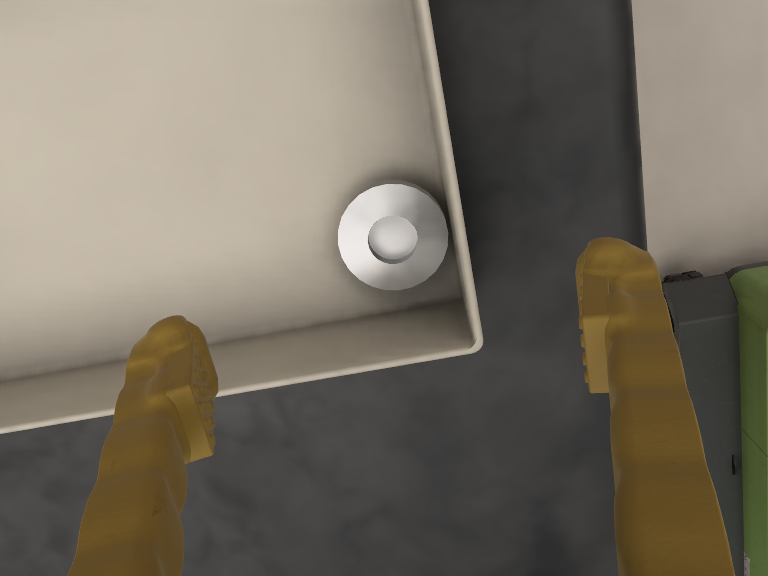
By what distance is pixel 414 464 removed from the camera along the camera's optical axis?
0.309 metres

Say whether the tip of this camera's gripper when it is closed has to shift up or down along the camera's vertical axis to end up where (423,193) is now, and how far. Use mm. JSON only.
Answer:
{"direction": "up", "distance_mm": 45}

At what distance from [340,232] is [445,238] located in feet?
0.137

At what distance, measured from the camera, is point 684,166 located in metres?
1.019

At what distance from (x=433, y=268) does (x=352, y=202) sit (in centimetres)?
4.2

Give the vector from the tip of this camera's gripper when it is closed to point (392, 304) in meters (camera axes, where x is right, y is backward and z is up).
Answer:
(0.002, -0.105, 0.001)

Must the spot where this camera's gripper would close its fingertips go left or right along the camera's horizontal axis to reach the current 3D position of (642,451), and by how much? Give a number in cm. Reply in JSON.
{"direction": "right", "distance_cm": 3.5}

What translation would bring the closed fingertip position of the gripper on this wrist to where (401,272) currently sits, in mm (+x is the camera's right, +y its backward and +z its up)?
(5, -88, 15)

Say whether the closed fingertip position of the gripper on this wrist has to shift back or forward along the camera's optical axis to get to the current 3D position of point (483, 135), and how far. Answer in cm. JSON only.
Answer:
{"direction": "forward", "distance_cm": 8.2}

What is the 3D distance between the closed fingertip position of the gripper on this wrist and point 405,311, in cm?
10.2

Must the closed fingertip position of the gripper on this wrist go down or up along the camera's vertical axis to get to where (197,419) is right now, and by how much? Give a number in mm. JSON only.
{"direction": "down", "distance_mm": 20}

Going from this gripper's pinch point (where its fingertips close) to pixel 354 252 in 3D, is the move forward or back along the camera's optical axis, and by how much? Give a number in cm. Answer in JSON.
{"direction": "forward", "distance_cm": 8.6}

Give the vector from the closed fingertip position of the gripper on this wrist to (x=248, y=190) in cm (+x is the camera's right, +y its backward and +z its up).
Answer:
(-5.7, -8.9, 4.8)

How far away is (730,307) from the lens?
0.950m

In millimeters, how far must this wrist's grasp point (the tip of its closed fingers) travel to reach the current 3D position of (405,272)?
90

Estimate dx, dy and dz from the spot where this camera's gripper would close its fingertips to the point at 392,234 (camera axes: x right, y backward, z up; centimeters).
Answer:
(0.2, -8.8, 3.0)

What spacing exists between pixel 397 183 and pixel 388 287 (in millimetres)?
43

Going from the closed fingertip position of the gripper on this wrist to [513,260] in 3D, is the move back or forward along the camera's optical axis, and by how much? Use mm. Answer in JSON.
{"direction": "forward", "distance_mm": 99}

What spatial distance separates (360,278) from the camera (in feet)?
0.865

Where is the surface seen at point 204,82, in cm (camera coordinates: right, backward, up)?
(-6.9, -24.8, 7.9)
